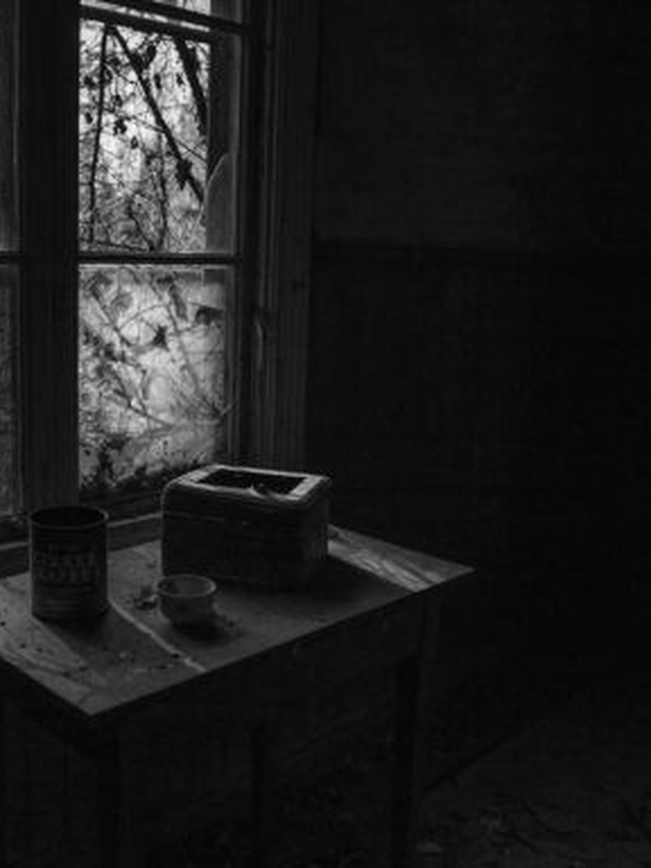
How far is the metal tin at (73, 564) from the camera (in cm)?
161.9
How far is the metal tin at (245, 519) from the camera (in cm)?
180.4
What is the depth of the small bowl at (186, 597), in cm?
161.8
